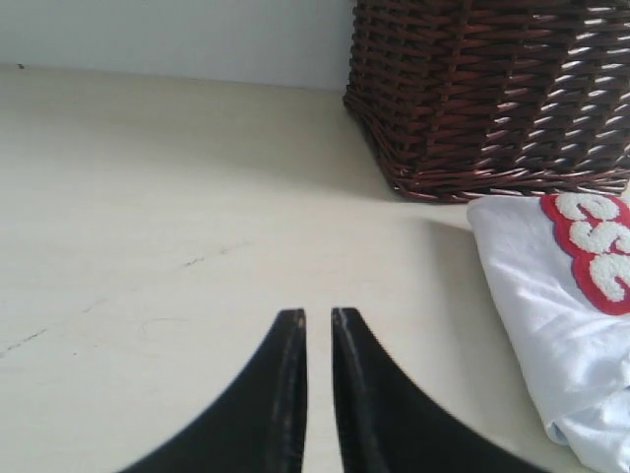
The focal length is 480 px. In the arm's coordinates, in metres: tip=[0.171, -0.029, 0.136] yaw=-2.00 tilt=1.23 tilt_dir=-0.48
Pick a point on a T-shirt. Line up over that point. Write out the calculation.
T-shirt: pixel (570, 326)
Going straight down, the gripper lands: below the picture
Offset right in the picture: about 0.190 m
Offset up in the picture: about 0.128 m
Picture right, in the arm's axes = (cos(yaw), sin(yaw)) = (cos(-2.00), sin(-2.00)) = (-0.416, -0.909)
Picture up, in the arm's axes = (-sin(yaw), cos(yaw)) = (0.909, -0.416)
Move = offset right * picture right + offset up * picture up = 0.190 * (-0.416, -0.909) + 0.128 * (0.909, -0.416) = (0.037, -0.226) m
Target = tip + move = (0.171, -0.029) + (0.037, -0.226) = (0.208, -0.255) m
Length of the move = sqrt(0.037^2 + (-0.226)^2) = 0.229 m
Lined up before moving (within 0.02 m)? 0.229 >= 0.02, so no
